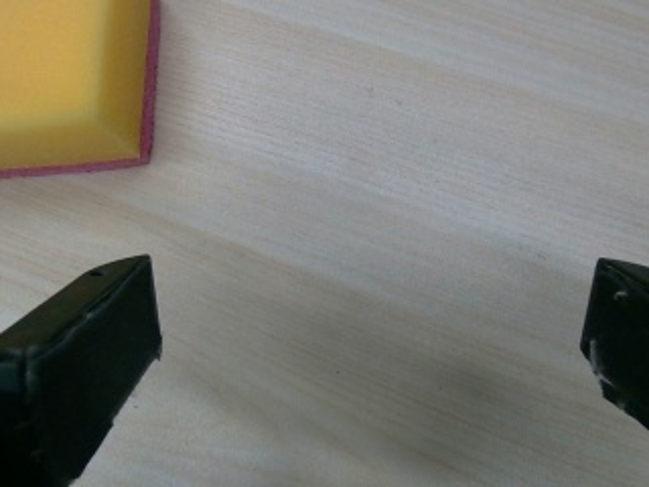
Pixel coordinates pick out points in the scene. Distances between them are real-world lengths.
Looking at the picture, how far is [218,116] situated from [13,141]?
0.195ft

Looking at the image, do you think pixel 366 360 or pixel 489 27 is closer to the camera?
pixel 366 360

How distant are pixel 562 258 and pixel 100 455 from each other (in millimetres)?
148

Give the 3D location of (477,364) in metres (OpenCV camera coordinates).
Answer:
(0.044, 0.035, 0.126)

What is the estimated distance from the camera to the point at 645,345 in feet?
0.233

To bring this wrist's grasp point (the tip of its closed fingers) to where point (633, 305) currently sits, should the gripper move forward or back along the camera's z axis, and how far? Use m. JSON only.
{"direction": "back", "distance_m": 0.039}

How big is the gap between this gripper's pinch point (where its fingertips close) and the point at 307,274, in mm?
28

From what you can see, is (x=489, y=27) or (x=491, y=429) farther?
(x=489, y=27)

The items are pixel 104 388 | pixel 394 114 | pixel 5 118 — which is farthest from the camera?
pixel 394 114

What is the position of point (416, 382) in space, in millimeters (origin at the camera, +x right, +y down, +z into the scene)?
(27, 40, 126)

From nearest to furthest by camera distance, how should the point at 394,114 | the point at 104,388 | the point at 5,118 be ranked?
1. the point at 104,388
2. the point at 5,118
3. the point at 394,114

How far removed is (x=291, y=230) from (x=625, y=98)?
0.117m

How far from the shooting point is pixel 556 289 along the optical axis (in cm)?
12.9

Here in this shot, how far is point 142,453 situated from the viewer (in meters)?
0.127

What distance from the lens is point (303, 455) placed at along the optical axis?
0.124 m

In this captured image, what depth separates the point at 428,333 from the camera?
5.07 inches

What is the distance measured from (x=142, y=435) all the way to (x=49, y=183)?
0.289 feet

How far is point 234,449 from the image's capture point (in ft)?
0.411

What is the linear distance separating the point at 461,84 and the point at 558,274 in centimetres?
6.9

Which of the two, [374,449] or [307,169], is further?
[307,169]

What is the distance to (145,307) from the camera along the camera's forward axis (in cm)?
8.6

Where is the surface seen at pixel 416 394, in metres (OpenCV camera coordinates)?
(0.026, 0.043, 0.125)

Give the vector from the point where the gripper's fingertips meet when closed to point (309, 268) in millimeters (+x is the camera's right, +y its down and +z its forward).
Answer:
(-15, 1, 24)

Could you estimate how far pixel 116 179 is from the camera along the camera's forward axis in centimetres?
14.7

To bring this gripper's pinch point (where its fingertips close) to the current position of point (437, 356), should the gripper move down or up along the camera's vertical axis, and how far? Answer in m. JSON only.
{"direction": "down", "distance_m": 0.026}

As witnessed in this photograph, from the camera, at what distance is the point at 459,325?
129mm

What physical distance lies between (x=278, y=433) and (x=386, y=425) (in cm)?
3.1
